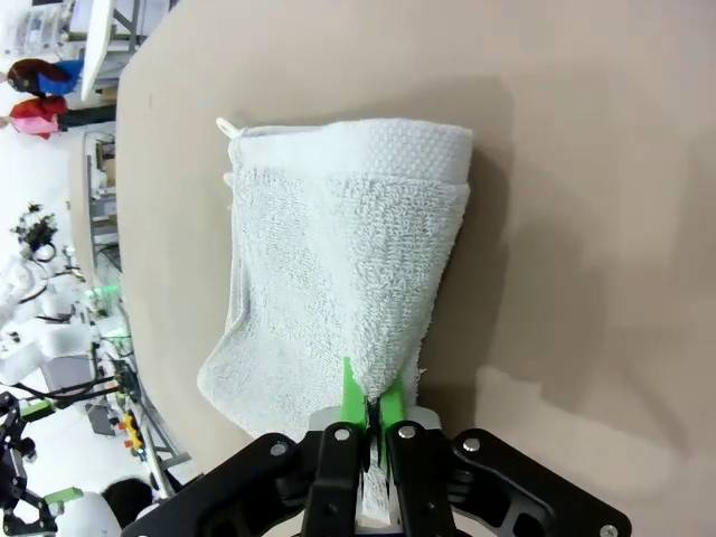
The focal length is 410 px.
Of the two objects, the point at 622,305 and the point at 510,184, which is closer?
the point at 622,305

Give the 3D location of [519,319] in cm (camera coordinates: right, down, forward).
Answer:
(5.9, 1.6, 14.1)

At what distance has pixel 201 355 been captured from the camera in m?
0.39

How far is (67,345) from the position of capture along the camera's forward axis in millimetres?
1423

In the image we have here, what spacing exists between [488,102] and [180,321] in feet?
1.30

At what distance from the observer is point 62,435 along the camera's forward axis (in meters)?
2.71

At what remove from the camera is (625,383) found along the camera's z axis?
4.48 inches

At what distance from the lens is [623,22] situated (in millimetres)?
91

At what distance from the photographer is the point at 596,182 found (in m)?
0.11

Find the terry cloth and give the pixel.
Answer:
[336,292]

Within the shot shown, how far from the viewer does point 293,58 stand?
208mm

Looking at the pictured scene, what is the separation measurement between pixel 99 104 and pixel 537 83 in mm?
4874

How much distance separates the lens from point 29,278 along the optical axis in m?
1.27

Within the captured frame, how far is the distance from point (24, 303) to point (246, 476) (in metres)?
1.91

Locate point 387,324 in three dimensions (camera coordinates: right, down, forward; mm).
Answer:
(9, 17, 135)

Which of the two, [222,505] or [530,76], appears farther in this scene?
[530,76]

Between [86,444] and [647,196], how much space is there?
152.18 inches

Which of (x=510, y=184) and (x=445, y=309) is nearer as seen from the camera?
(x=510, y=184)
